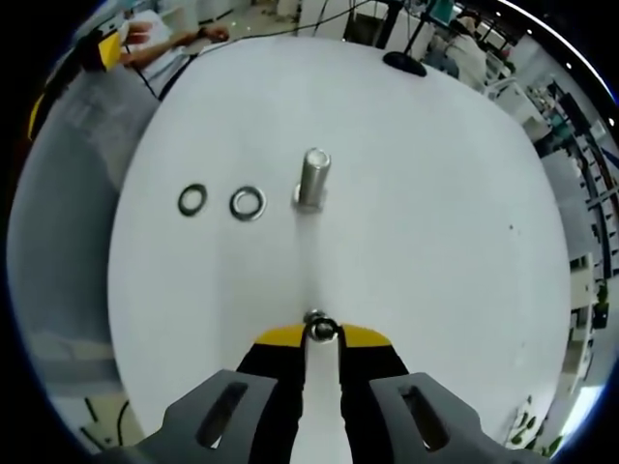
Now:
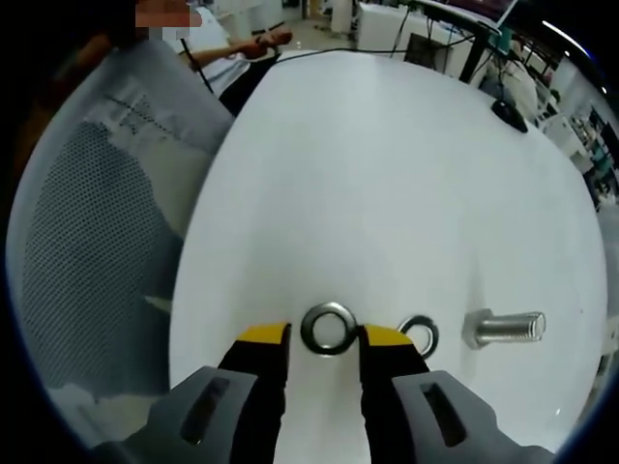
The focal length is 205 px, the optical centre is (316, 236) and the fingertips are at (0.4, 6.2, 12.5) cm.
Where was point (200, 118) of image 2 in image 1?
[140, 115]
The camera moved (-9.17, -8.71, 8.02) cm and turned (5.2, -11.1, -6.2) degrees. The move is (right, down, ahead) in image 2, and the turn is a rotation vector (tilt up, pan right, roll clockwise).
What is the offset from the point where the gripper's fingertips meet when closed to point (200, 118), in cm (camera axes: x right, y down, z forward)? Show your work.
Same point in image 1: (140, 115)
Lens distortion: too large to triangulate
Estimated depth ≈ 16.2 cm
Right of the camera ≈ -12.0 cm
Down from the camera ≈ -12.2 cm
From the fingertips = (right, down, depth) - fingertips = (-12.0, -12.2, 16.2) - (0.4, 6.2, 12.5) = (-12.4, -18.4, 3.7) cm
If I closed now, would that point be between the fingertips? no
